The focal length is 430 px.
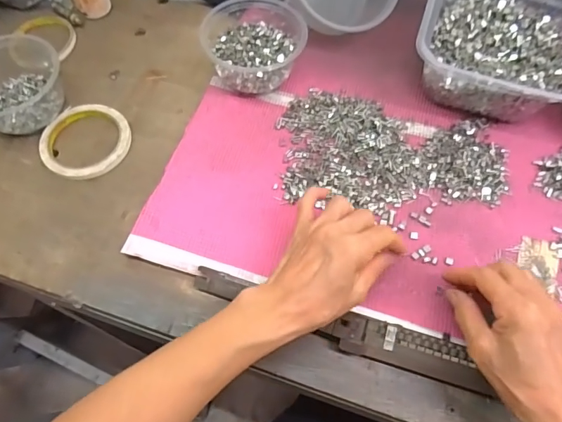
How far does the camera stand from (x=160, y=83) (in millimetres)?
527

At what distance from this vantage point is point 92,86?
52.0cm

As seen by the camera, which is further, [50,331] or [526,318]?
[50,331]

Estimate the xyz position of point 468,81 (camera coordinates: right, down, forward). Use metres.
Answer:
(0.196, -0.135, 0.449)

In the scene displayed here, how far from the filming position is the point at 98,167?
0.47 metres

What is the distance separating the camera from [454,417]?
1.209 ft

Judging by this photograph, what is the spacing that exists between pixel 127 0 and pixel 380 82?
1.208ft

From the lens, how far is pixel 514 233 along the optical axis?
1.410 feet

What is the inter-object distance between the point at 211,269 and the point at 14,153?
27.4 centimetres

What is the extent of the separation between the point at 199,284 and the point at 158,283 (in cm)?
4.5

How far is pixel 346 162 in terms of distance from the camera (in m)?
0.46

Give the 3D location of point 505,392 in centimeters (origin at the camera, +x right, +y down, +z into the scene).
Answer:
(15.9, 12.9, 31.1)

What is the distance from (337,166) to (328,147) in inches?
1.04

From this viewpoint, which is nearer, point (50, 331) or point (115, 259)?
point (115, 259)

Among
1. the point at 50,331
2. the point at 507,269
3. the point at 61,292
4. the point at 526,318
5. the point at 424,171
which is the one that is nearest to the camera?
the point at 526,318

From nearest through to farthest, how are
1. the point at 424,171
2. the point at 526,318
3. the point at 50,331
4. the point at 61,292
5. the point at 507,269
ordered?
the point at 526,318
the point at 507,269
the point at 61,292
the point at 424,171
the point at 50,331

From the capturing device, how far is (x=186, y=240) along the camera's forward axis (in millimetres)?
420

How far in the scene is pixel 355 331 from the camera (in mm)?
377

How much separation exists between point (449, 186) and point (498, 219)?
0.187 feet

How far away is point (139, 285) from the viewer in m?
0.42

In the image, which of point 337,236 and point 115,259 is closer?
point 337,236

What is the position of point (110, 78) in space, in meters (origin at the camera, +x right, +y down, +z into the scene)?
(-0.213, -0.166, 0.529)

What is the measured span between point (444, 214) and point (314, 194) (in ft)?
0.47
